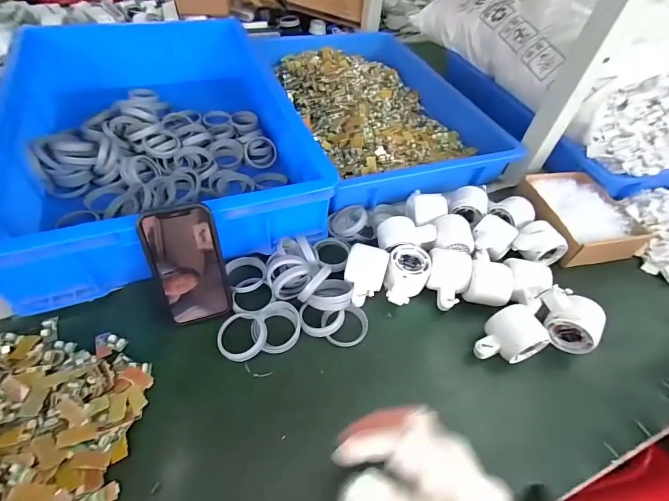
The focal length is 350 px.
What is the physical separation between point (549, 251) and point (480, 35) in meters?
0.57

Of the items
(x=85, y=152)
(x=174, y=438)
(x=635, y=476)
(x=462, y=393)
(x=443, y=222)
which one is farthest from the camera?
(x=635, y=476)

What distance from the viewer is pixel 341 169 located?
2.053 ft

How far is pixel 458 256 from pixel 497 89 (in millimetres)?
548

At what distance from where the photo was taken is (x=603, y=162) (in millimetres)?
617

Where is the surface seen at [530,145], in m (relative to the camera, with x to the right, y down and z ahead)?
(0.354, -0.189, 0.639)

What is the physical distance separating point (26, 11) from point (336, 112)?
106.3 centimetres

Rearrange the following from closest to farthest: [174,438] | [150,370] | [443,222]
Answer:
[174,438] < [150,370] < [443,222]

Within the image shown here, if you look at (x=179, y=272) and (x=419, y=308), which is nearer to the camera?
(x=179, y=272)

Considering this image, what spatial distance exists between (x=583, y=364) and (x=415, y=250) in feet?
0.83

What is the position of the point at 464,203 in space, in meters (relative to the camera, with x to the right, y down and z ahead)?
(0.208, -0.076, 0.570)

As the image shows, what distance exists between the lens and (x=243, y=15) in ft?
3.76

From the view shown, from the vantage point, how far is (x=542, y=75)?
0.68 m

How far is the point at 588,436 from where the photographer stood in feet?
1.39

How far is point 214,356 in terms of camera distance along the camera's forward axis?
0.42 m

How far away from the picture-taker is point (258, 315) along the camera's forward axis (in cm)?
44.9

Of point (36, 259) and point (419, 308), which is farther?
point (419, 308)

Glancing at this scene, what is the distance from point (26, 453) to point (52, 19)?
1.25 metres

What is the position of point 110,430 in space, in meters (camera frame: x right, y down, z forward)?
(-0.224, 0.180, 0.355)

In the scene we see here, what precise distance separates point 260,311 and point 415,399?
0.746ft

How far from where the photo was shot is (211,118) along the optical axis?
76.3 cm

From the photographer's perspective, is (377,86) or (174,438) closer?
(174,438)

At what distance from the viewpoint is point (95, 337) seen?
16.63 inches
